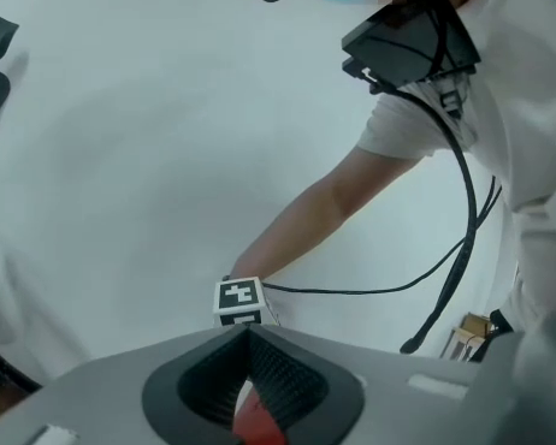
How much farther than pixel (258,96) is pixel (406,178) from the camera? Give it in centimetres.

Roughly 17.6 centimetres.

How far from the camera would you say pixel (223,273) is? Give it in centimetres.

Close to 34.9 centimetres.

Tell me how far into the scene pixel (173,291) sits, measured from the camera. Give it in centimetres.

Close to 30.7 centimetres.

Say whether pixel (230,138) is located less than 20 centimetres from the camera that shot this.

No

Looking at this photo, what's the depth of pixel (285,189)? Give it in centimetres.

Close to 40.3 centimetres.

